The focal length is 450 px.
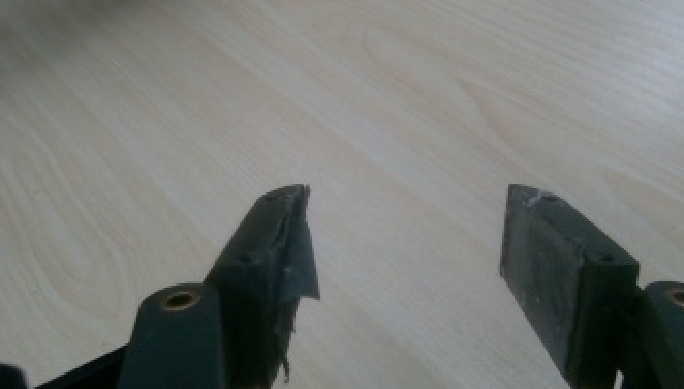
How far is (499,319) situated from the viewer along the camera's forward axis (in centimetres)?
17.3

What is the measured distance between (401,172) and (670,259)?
118 millimetres

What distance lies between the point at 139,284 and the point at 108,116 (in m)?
0.112

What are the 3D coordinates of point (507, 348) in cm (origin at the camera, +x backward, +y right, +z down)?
(-16.6, 6.2, 5.8)

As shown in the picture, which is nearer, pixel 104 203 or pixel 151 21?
pixel 104 203

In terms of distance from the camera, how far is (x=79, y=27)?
1.023 feet

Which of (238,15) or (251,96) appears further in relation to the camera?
(238,15)

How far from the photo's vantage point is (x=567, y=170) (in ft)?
0.667

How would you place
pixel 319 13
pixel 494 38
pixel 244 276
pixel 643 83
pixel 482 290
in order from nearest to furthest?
pixel 244 276, pixel 482 290, pixel 643 83, pixel 494 38, pixel 319 13

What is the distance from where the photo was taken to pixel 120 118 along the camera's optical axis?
25.9 cm

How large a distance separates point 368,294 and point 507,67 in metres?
0.149

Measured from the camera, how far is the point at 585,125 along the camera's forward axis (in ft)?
0.709

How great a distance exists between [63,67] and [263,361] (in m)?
0.294

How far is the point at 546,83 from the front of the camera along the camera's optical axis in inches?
9.19

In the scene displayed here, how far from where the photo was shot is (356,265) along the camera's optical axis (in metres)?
0.193

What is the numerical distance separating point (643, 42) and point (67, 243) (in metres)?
0.319

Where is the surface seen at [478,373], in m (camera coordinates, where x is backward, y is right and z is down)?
(-0.163, 0.050, 0.066)

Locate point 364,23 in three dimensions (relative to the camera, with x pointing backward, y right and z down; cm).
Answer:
(-27.7, 1.4, -10.6)

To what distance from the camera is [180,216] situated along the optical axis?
0.218 meters

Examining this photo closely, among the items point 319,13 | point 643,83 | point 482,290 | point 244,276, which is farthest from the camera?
point 319,13

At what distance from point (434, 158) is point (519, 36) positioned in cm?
10.2

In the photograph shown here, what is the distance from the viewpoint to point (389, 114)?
23.5 cm
